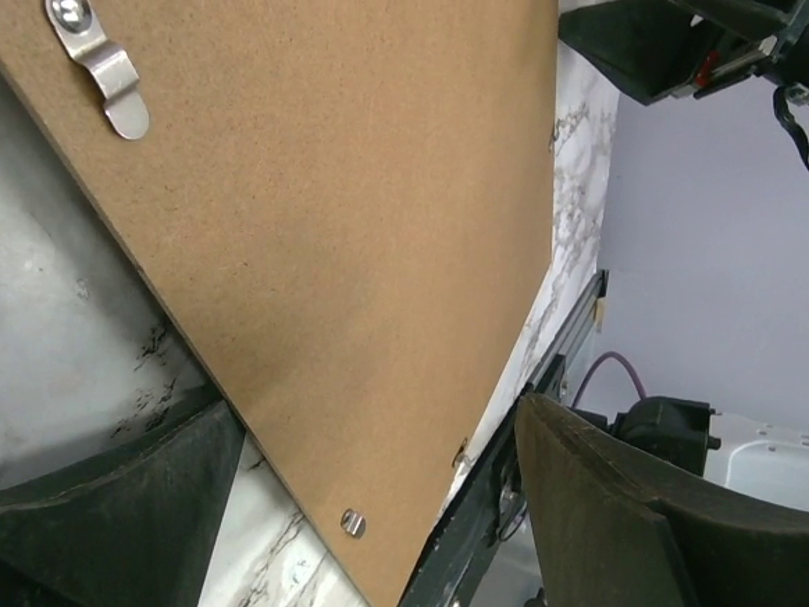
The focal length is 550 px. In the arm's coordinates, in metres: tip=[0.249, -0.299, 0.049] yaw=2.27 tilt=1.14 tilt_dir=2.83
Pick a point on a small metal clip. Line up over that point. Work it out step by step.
Small metal clip: at (85, 31)
Spot straight below the gripper: (284, 383)
Error right in the image: about -0.047 m
Error up in the image: about 0.088 m
Image right, in the arm's axes = (cos(yaw), sin(yaw)) = (cos(2.27), sin(2.27)) = (-0.644, 0.765)
Image up, in the arm's axes = (-sin(yaw), cos(yaw)) = (-0.765, -0.644)
Move = error right * image right + error up * image up = -0.047 * (-0.644, 0.765) + 0.088 * (-0.765, -0.644) = (-0.037, -0.093) m
Target = tip + move = (0.249, -0.299) + (-0.037, -0.093) = (0.212, -0.392) m
Distance to move = sqrt((-0.037)^2 + (-0.093)^2) = 0.100 m
Lined up before the move (within 0.02 m)? 0.100 >= 0.02, so no
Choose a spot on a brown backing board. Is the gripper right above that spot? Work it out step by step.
Brown backing board: at (330, 204)
Spot straight below the gripper: (284, 383)
Error right in the image: about 0.026 m
Error up in the image: about 0.050 m
Image right, in the arm's axes = (cos(yaw), sin(yaw)) = (cos(2.27), sin(2.27)) = (-0.644, 0.765)
Image up, in the arm's axes = (-sin(yaw), cos(yaw)) = (-0.765, -0.644)
Move = error right * image right + error up * image up = 0.026 * (-0.644, 0.765) + 0.050 * (-0.765, -0.644) = (-0.055, -0.012) m
Target = tip + move = (0.249, -0.299) + (-0.055, -0.012) = (0.194, -0.311) m
Distance to move = sqrt((-0.055)^2 + (-0.012)^2) = 0.056 m
Lined up (within 0.02 m)? 0.056 >= 0.02, so no
